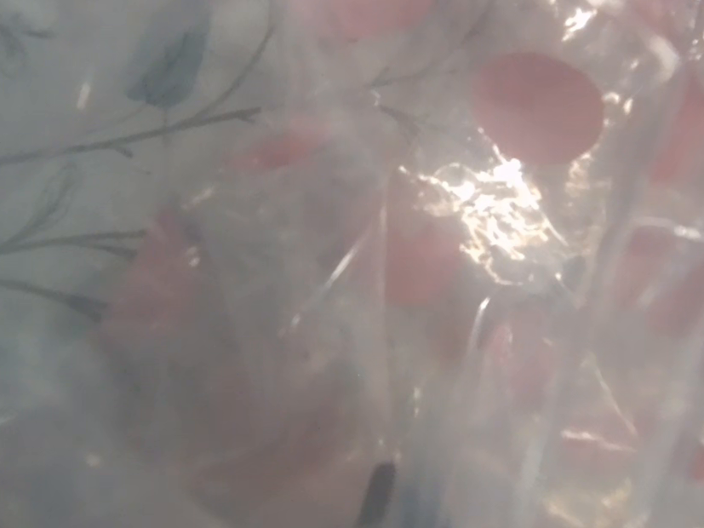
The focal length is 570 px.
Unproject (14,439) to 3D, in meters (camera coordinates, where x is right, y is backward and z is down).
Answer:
(-0.062, -0.118, 0.029)

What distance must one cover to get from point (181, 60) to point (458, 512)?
11.2 cm

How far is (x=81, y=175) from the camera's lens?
119mm

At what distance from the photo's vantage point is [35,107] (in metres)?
0.116

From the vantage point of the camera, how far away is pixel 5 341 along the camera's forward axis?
0.385 feet

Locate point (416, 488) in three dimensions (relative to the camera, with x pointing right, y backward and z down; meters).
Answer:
(0.011, -0.094, 0.031)

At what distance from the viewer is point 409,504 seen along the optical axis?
0.293ft

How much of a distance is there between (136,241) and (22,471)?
4.3 cm

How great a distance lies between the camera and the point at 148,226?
123mm

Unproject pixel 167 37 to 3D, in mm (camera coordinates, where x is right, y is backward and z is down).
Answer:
(-39, -122, -46)

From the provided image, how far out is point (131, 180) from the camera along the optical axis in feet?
0.400

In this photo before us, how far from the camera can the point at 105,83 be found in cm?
11.9

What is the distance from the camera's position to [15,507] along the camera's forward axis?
0.389ft

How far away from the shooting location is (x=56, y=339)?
12.0cm

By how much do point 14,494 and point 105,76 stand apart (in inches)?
2.98

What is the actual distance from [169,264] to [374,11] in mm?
72
